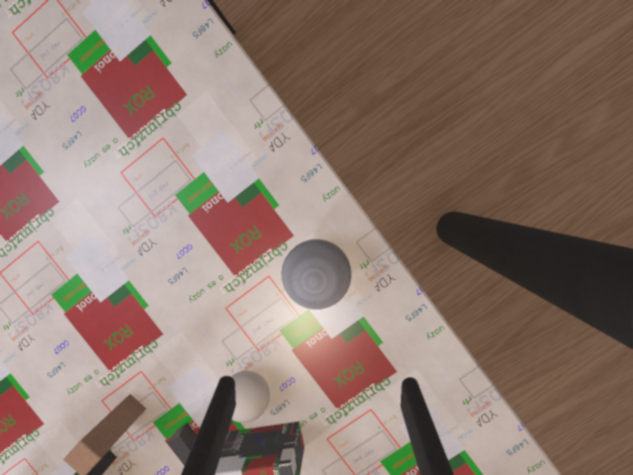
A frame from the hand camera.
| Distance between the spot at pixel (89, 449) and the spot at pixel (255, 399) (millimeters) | 130 |
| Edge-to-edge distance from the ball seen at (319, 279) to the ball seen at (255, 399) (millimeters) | 77 |
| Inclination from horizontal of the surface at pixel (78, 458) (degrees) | 0 |
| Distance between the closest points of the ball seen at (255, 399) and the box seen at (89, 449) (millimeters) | 82 |
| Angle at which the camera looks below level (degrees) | 82 |
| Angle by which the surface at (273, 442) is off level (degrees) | 90 |
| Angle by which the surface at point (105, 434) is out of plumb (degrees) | 0 |
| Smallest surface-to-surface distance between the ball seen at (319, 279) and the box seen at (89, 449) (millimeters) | 184 |
